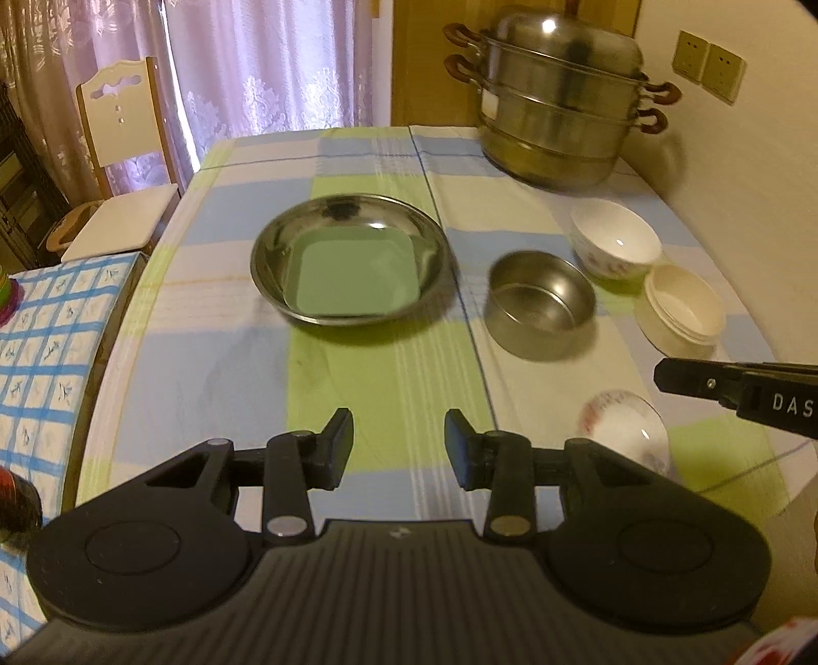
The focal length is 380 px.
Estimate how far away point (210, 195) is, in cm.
52.8
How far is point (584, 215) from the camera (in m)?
0.431
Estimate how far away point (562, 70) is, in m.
0.400
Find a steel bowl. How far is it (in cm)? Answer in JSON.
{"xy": [373, 211], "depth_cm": 45.9}
